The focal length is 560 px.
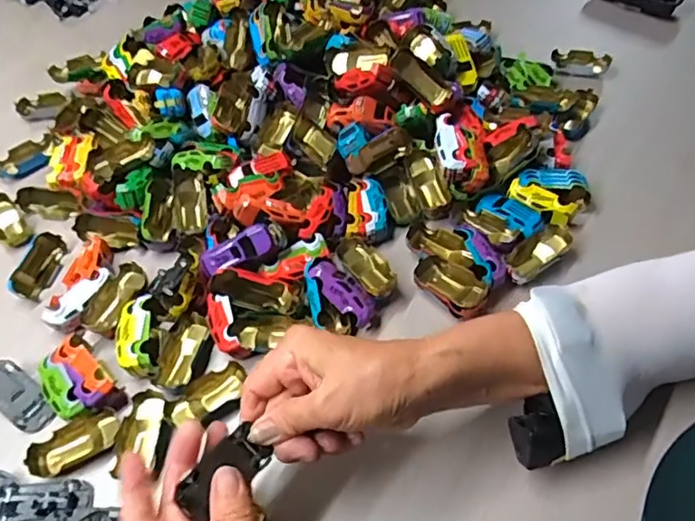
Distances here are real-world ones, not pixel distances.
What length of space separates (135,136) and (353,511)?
40.3cm

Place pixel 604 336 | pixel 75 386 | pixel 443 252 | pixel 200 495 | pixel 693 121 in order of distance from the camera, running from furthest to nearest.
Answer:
pixel 693 121
pixel 443 252
pixel 75 386
pixel 604 336
pixel 200 495

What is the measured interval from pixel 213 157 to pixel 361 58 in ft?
0.588

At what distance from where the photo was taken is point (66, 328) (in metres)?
0.476

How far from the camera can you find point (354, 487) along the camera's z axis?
401mm

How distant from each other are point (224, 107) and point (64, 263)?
0.220m

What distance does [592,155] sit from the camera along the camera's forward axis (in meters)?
0.559

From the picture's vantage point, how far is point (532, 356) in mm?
349

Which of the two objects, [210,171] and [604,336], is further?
[210,171]

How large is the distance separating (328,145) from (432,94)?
114mm

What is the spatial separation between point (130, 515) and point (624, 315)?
0.317 metres

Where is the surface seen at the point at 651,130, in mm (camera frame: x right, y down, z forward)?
(310, -133, 563)

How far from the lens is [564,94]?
1.841 ft

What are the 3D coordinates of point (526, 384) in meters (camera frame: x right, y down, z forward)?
(0.116, 0.080, 0.358)

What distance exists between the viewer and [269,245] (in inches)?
18.42

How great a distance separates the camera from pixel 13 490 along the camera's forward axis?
15.61 inches

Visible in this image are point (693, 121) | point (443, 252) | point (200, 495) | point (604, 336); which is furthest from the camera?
point (693, 121)

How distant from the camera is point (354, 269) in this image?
494 mm

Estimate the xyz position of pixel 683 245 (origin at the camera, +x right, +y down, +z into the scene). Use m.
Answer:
(0.339, -0.015, 0.552)

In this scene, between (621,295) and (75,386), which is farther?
(75,386)

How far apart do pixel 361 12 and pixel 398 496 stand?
0.484 m

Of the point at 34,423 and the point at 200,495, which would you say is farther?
the point at 34,423

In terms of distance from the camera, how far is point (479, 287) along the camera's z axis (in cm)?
44.6
